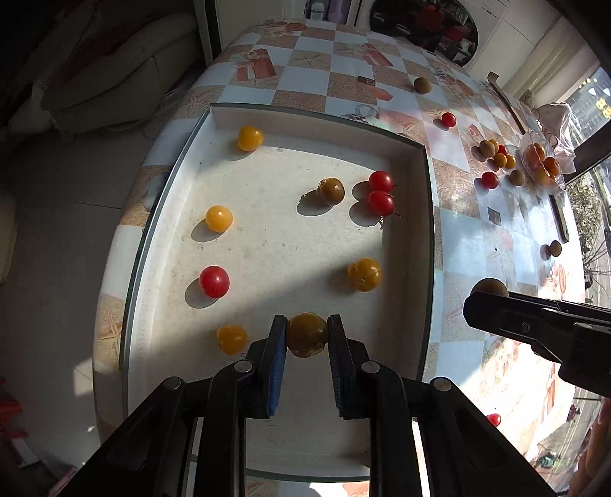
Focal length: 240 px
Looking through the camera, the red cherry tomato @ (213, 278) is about 0.150 m away.
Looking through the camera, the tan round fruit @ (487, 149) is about 0.228 m away.
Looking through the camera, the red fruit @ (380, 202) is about 0.180 m away.
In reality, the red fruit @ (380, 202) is 0.023 m wide.
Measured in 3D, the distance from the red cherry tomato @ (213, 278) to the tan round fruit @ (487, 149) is 0.361 m.
